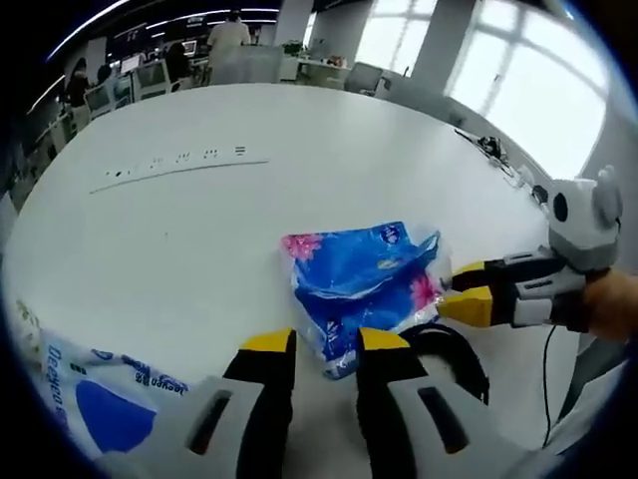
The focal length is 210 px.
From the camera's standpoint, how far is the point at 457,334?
0.429 feet

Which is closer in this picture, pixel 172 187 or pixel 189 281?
pixel 189 281

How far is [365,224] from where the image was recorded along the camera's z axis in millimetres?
214

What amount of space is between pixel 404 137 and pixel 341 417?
1.764 feet

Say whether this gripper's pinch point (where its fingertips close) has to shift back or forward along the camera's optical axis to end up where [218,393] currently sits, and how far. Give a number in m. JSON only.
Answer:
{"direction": "back", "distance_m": 0.075}

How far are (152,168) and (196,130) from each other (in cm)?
12.4

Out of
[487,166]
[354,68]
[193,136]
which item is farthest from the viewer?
[354,68]

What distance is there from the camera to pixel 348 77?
2.15 m

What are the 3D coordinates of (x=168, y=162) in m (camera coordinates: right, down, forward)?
(-0.215, -0.104, 0.215)

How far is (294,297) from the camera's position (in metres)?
0.15

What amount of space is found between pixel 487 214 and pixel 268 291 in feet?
1.33

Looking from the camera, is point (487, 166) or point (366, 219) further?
point (487, 166)

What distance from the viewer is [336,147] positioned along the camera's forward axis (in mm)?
317

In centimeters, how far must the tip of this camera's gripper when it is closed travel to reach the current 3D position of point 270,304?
4.0

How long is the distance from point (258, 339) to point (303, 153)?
25.6 centimetres

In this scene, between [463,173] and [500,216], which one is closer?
[500,216]

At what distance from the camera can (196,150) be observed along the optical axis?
24.3 centimetres

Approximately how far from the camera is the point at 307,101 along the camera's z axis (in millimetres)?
485

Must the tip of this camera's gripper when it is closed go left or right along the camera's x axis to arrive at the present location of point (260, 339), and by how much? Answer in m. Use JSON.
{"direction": "left", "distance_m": 0.029}

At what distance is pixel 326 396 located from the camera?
106 mm

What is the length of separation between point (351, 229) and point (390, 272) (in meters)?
0.07

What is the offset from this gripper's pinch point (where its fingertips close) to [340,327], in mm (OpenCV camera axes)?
(13, 11, 11)

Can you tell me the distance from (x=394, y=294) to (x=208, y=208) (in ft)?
0.61

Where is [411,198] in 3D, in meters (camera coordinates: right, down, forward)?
(0.117, -0.055, 0.269)

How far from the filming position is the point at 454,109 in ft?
5.48

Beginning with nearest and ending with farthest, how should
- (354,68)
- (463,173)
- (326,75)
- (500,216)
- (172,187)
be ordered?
(172,187) → (500,216) → (463,173) → (354,68) → (326,75)

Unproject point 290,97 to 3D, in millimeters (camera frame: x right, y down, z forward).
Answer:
(-99, -394, 490)
